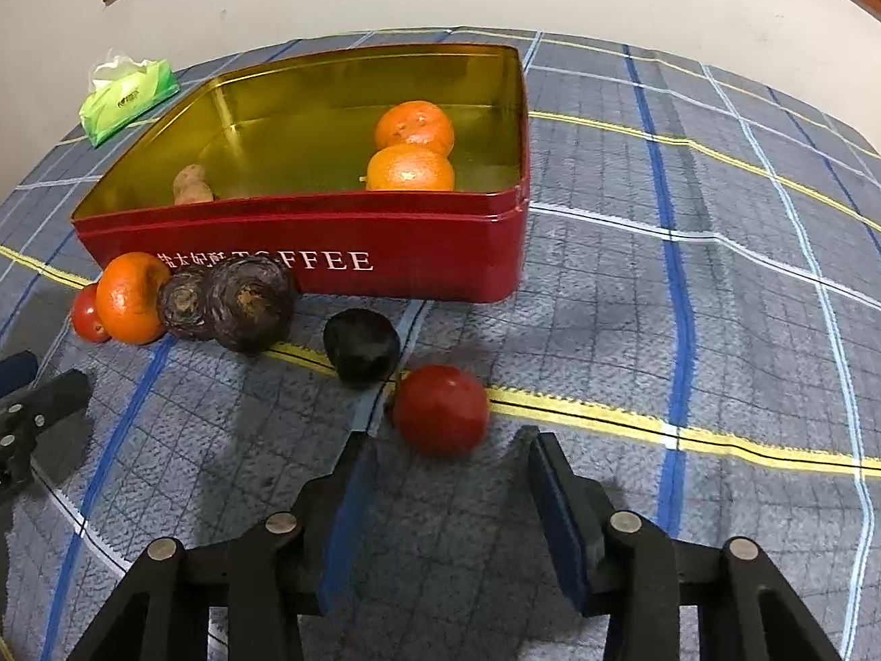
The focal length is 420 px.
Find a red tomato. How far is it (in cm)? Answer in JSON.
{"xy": [441, 410], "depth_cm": 11.5}
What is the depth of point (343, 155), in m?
0.231
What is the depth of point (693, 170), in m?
0.220
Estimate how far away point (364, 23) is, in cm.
51.5
